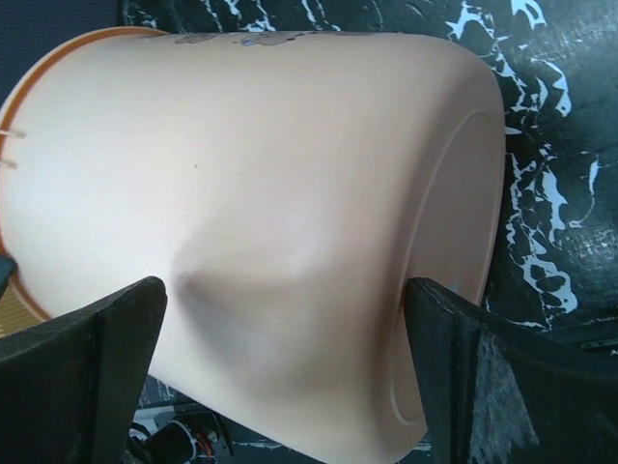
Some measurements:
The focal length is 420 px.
What depth does the camera see the surface at (318, 367) at?
Answer: approx. 14.7 centimeters
Work out how far the container at pixel (263, 174) is from the camera's viewpoint.
Answer: approx. 15.5 centimeters
Is it the surface at (280, 390) or the surface at (440, 365) that's closer to the camera?
Answer: the surface at (440, 365)
Find the distance between the surface at (105, 80) and the camera.
Answer: approx. 20.2 centimeters
How far does the surface at (520, 376) lie from the point of view of this shot?
Answer: approx. 7.2 centimeters
The surface at (380, 367) and the surface at (179, 43): which of them is farther from the lens?
Answer: the surface at (179, 43)
I need the actual distance from the container at pixel (263, 174) to the surface at (280, 390), not the on-screen one.
Answer: approx. 8.1 centimeters
